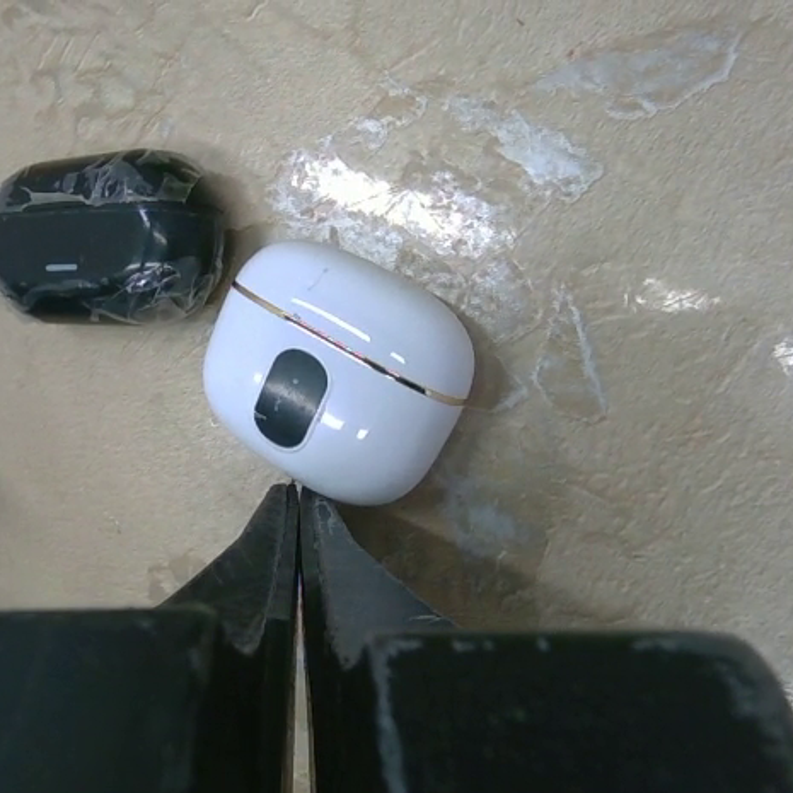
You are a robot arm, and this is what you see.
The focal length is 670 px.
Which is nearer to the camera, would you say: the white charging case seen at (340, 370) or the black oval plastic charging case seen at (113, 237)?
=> white charging case
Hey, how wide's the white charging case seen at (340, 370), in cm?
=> 5.1
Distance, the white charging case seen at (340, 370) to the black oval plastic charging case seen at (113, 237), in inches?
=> 2.4
